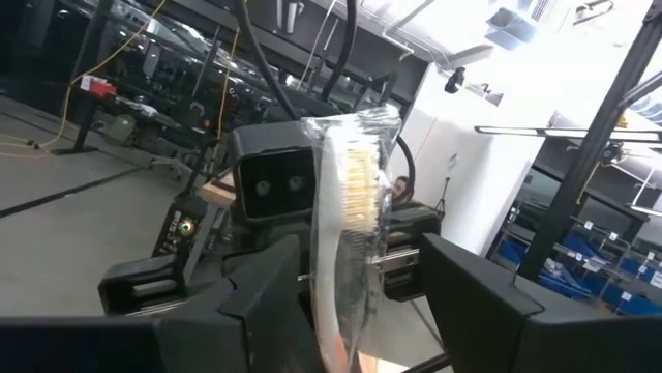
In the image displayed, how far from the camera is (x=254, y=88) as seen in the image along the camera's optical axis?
4497 millimetres

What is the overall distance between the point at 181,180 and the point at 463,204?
4.05 metres

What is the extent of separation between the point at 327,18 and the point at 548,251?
4586 mm

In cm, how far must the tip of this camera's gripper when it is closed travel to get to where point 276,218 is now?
9.4

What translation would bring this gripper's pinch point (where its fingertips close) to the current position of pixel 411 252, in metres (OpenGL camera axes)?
(0.037, -0.018, -0.092)

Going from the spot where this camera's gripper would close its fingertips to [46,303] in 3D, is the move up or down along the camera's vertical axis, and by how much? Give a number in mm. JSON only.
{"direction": "down", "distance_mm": 573}

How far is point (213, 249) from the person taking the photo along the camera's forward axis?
99.59 inches

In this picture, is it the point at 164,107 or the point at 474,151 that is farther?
the point at 474,151

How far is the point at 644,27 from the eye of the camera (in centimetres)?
66.9

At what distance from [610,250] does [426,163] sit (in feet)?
9.84

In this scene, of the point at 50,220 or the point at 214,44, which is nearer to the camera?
the point at 50,220

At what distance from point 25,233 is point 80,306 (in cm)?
82.3

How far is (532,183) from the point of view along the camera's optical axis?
521.9 centimetres

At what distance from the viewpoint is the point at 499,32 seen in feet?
9.25

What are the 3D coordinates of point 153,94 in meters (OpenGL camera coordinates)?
(-2.285, 1.205, -4.236)

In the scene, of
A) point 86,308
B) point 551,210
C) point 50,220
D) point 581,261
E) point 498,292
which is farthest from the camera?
point 581,261

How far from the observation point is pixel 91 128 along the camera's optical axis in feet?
14.53

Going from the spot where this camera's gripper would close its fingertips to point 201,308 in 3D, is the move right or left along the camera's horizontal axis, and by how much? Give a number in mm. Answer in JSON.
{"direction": "left", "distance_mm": 34}

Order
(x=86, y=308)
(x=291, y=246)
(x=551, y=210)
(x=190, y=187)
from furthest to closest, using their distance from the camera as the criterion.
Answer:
(x=190, y=187) → (x=86, y=308) → (x=551, y=210) → (x=291, y=246)

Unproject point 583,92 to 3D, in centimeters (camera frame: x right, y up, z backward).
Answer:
(259.7, 100.2, -343.3)

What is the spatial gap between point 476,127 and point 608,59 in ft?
6.12

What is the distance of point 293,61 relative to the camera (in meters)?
4.61

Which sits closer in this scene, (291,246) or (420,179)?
(291,246)

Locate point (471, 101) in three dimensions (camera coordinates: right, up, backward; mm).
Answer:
(2011, 1289, -4864)

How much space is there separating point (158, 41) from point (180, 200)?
2.77 meters

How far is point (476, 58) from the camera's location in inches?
166.11

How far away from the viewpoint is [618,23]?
2548 millimetres
